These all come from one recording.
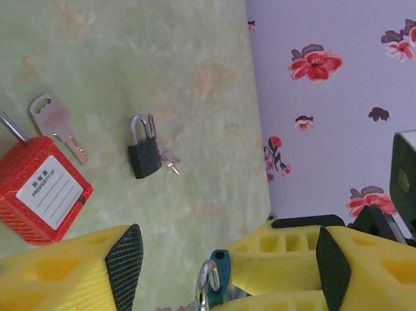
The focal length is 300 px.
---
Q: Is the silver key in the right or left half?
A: left
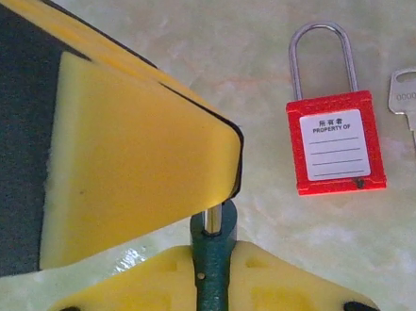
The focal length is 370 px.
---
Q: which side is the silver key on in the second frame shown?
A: right
